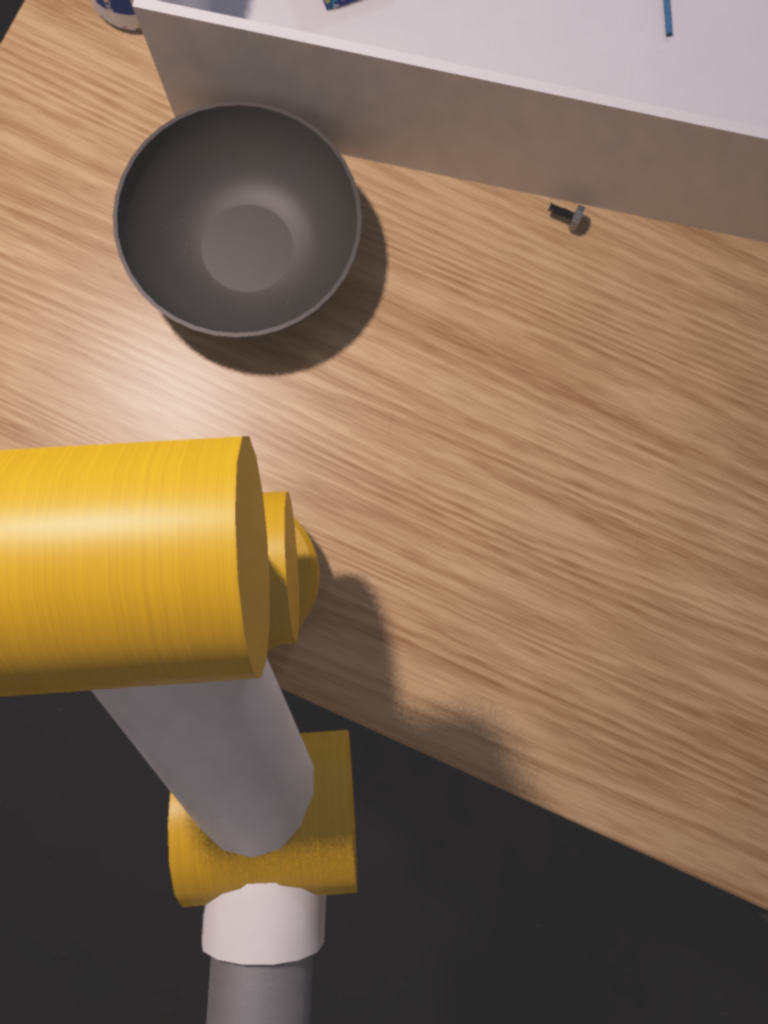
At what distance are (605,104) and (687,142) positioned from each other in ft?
0.221

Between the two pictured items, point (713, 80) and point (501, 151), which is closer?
point (501, 151)

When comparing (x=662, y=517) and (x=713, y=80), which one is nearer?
(x=662, y=517)

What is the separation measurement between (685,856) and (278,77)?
64.4cm

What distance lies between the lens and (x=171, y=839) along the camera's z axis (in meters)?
0.407

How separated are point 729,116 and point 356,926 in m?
1.254

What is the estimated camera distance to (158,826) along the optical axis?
1.272 meters

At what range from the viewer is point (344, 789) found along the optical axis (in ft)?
1.371

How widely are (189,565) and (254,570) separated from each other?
0.145 ft

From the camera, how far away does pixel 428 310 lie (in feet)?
1.982

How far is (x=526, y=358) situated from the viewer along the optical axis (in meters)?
0.603

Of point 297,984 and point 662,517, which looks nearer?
point 297,984

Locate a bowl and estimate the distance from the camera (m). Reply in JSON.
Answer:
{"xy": [237, 219], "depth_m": 0.602}

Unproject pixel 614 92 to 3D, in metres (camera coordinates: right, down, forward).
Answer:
(0.192, -0.349, 0.627)

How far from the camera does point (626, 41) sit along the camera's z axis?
24.90 inches

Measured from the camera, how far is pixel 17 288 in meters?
0.594

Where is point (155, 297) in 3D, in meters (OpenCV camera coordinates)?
(-0.169, -0.159, 0.557)

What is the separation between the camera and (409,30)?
24.65 inches
